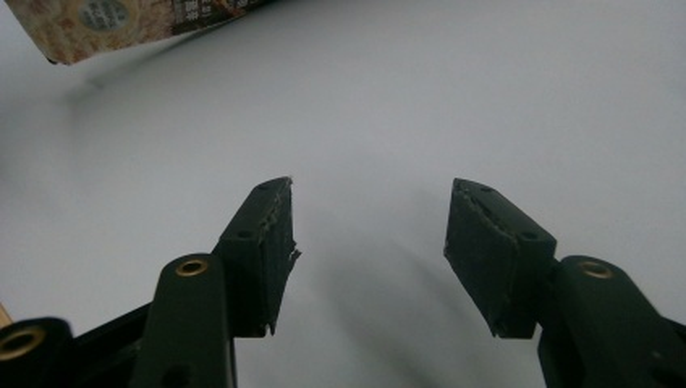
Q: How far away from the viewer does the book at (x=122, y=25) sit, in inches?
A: 8.4 in.
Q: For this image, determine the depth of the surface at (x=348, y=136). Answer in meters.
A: 0.159 m.
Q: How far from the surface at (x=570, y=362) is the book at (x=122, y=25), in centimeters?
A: 26.6 cm.
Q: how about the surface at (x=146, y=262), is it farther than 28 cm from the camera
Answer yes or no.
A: No.
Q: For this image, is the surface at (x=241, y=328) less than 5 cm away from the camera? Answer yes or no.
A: No.
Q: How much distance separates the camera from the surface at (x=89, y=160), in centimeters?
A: 17.5 cm.
